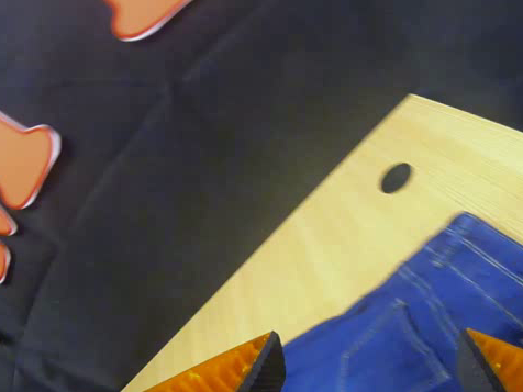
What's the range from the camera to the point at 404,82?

Roughly 514 mm.

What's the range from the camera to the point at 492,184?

Roughly 349 mm.

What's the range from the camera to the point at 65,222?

Roughly 469 mm.

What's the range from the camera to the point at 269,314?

Roughly 490 mm.

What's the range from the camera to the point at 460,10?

Roughly 418 mm.

